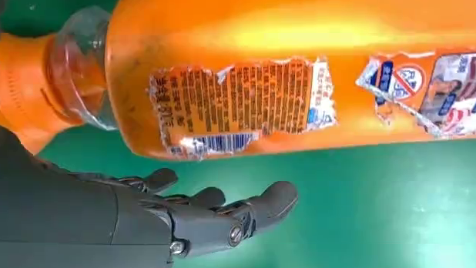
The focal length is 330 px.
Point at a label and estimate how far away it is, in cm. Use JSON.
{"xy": [220, 108], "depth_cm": 13.6}
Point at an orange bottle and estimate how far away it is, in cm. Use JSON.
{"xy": [275, 62], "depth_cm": 12.7}
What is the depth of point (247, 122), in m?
0.14
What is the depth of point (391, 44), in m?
0.13
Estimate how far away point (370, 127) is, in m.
0.14
